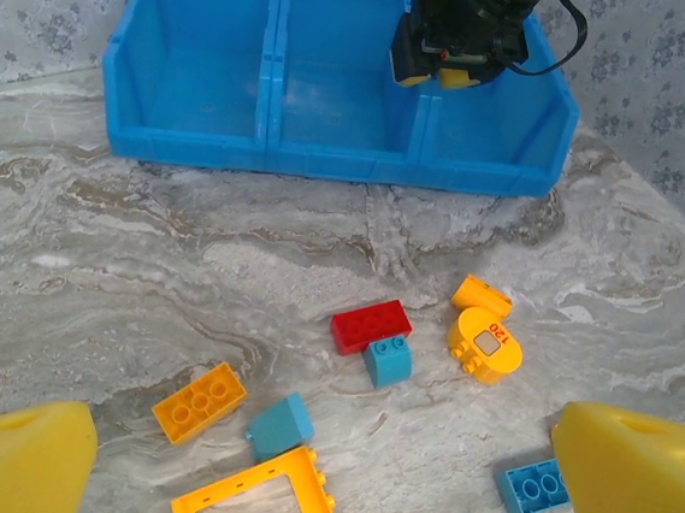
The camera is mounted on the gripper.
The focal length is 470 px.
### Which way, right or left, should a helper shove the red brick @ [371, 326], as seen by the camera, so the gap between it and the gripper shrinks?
Left

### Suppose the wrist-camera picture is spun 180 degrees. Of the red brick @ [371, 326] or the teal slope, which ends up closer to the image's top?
The teal slope

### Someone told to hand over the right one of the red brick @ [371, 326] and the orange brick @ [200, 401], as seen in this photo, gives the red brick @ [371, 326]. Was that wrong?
No

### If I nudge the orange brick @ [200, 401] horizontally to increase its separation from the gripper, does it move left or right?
Left

